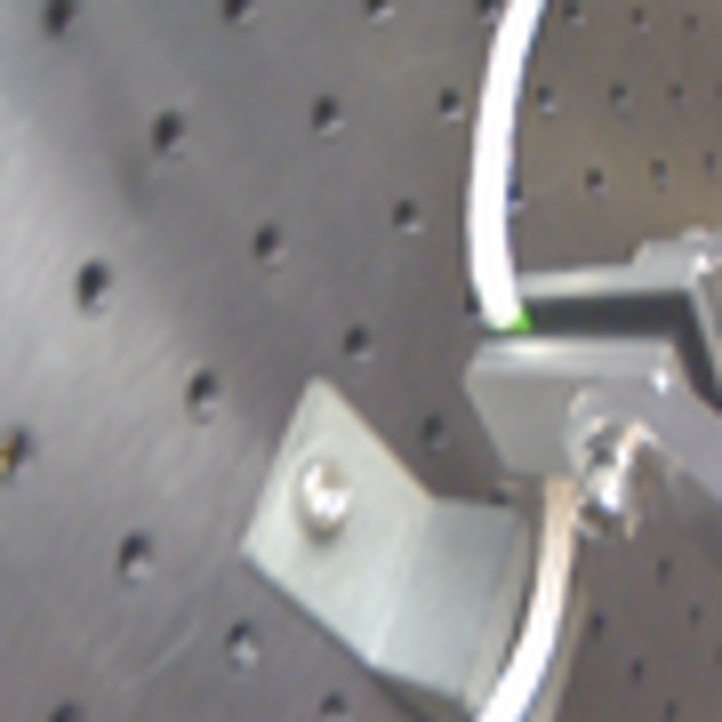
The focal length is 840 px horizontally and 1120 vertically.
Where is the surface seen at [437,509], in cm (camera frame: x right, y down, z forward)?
(1.6, 2.3, 17.0)

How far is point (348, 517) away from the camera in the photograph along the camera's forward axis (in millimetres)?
159

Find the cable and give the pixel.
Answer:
(493,236)

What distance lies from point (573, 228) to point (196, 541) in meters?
0.117

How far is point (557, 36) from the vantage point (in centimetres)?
20.7

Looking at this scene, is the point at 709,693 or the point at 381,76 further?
the point at 709,693

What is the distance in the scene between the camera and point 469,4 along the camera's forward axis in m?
0.187

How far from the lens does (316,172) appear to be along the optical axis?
159mm

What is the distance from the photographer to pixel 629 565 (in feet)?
0.731

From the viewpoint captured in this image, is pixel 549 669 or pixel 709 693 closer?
pixel 549 669

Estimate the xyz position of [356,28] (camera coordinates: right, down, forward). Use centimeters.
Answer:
(-0.1, -5.1, 16.5)

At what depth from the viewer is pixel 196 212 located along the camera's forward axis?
0.143 metres

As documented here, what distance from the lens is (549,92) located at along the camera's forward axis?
0.673 ft

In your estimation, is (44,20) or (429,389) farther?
(429,389)

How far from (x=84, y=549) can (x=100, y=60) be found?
6.0 centimetres

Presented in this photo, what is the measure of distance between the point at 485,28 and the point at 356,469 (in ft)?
0.279

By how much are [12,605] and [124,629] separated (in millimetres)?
20

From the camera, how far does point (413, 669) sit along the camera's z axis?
154mm
